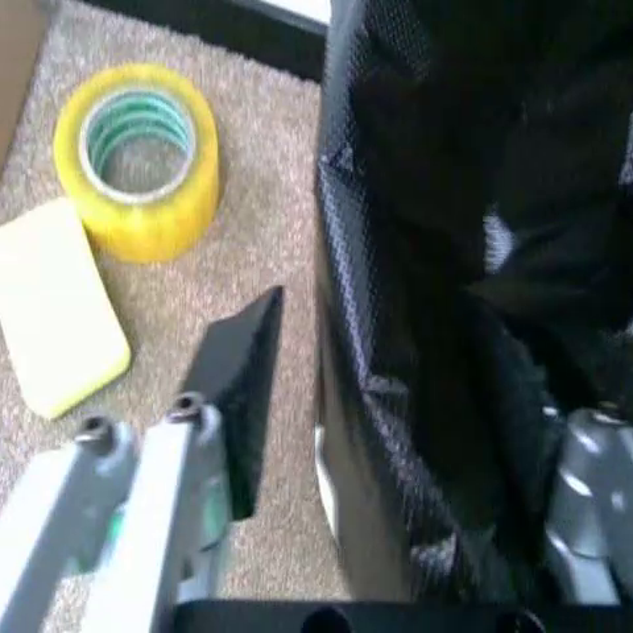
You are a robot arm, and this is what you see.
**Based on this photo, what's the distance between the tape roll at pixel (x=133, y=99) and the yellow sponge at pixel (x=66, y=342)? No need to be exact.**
16 cm

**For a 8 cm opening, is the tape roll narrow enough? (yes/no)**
no

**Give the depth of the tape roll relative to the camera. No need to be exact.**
35 cm

